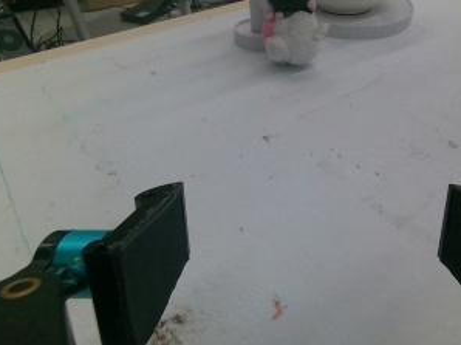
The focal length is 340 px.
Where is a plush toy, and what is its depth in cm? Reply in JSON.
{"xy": [294, 33], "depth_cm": 31.2}
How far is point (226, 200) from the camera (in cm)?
21.9
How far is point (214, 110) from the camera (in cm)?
28.9
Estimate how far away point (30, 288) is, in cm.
6.1
